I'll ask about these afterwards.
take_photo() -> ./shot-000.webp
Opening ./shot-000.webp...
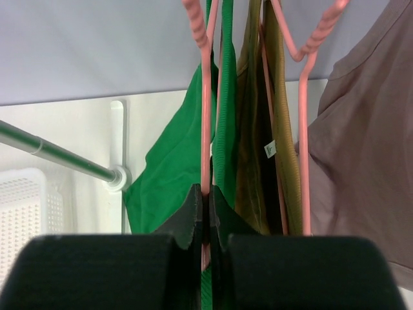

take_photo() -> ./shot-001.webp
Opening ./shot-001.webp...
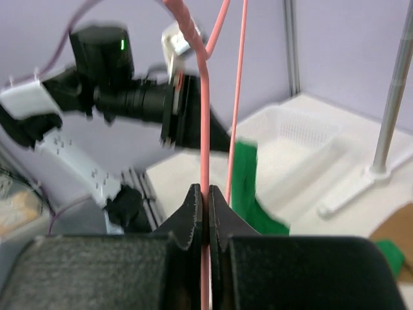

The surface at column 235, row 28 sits 842mm from the camera.
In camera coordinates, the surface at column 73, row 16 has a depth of 638mm.
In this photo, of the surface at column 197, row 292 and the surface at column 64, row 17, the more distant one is the surface at column 64, row 17.
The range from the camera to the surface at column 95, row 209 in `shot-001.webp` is 805mm.
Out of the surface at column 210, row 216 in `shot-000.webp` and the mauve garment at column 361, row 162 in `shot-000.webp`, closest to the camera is the surface at column 210, row 216 in `shot-000.webp`.
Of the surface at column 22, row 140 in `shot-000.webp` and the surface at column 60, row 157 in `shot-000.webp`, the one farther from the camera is the surface at column 60, row 157 in `shot-000.webp`.
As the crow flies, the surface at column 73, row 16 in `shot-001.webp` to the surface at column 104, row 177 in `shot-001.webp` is 424mm.
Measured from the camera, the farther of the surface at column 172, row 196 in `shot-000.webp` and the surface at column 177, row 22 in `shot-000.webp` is the surface at column 172, row 196 in `shot-000.webp`.
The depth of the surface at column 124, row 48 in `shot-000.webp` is 452mm.
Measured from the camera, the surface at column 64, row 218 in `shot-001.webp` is 808mm away.
